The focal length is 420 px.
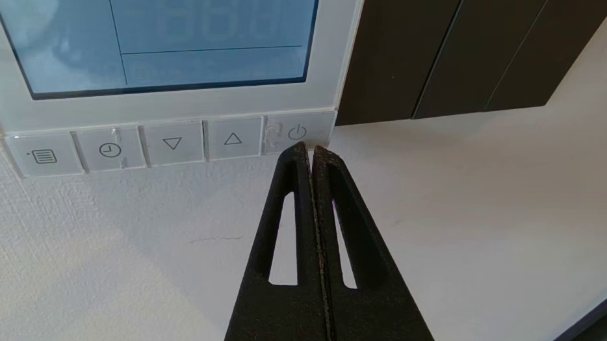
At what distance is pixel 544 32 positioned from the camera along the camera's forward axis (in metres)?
0.133

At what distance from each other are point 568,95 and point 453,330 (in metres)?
0.230

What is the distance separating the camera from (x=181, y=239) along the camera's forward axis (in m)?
0.170

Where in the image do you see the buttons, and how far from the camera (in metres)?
(171,143), 0.111 metres

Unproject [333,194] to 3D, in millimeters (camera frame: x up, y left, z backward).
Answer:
(-7, -8, -116)

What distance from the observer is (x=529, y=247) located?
10.78 inches

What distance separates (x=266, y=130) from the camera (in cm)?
11.6

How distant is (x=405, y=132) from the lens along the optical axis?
165 mm

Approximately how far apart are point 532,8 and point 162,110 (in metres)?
0.107

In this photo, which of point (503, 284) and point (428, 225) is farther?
point (503, 284)

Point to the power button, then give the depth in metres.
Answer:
(298, 132), 0.120 metres

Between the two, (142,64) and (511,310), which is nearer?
(142,64)

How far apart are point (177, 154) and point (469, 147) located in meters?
0.125

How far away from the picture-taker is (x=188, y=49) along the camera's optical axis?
9.4cm

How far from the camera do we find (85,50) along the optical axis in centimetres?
8.7

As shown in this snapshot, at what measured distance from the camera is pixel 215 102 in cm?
10.6

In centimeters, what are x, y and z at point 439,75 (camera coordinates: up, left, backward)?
(2.9, -4.1, -13.3)

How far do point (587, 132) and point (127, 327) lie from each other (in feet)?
0.779

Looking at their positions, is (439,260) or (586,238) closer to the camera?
(439,260)
